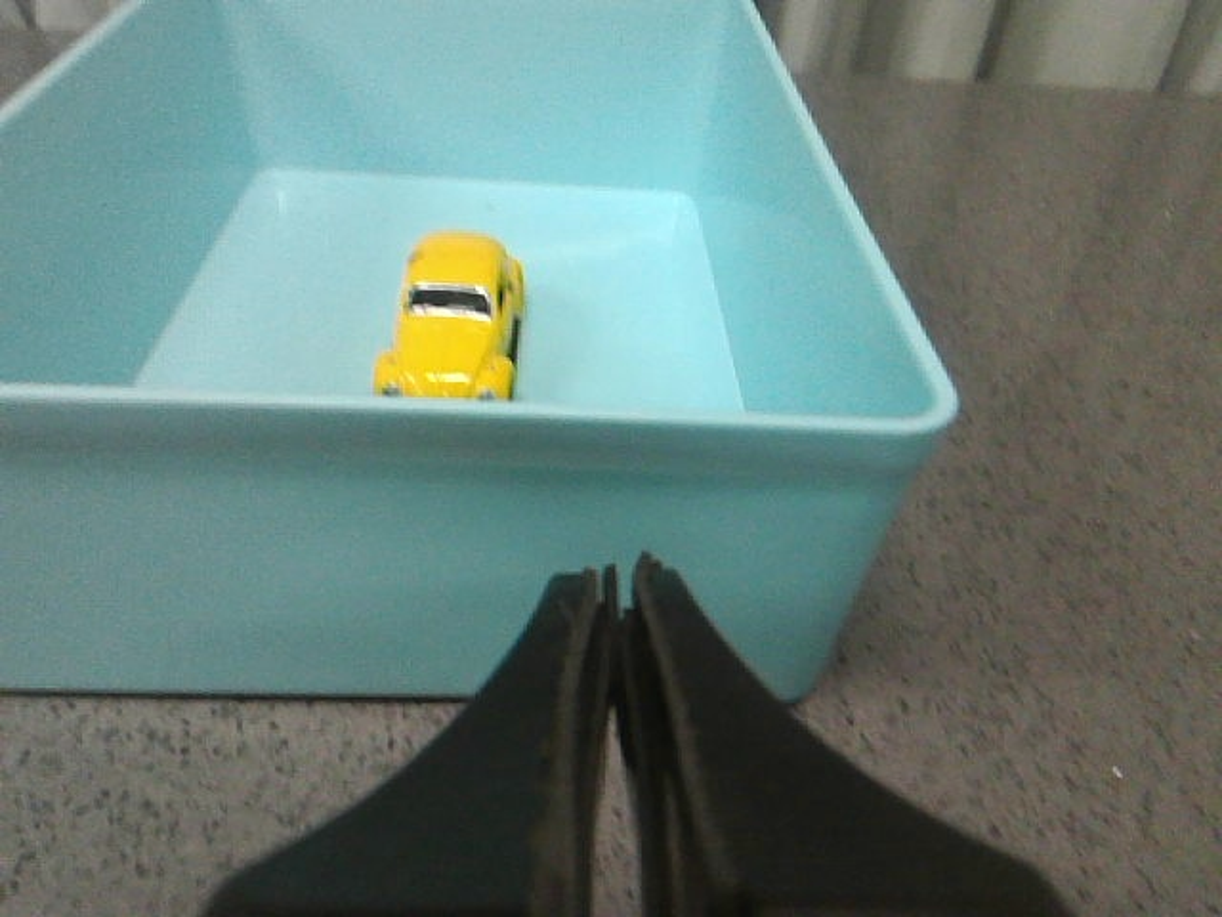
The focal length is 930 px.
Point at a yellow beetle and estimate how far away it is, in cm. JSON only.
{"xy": [464, 285], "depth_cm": 33.0}
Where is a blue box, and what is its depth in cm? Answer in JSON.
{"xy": [226, 520], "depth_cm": 19.5}
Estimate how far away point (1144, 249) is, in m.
0.48
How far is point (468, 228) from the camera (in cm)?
43.9
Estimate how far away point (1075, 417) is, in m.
0.36
